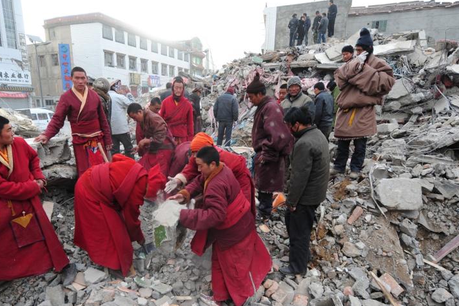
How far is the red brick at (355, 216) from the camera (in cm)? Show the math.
Endpoints: (362, 207), (348, 223)
Actual size ≈ 28.7 cm
Size in pixels = √((362 - 348)² + (223 - 207)²) = 21 px
Focal length ≈ 300 px
Distance = focal length · actual size / size in pixels = 300 · 28.7 / 21 = 410.0 cm
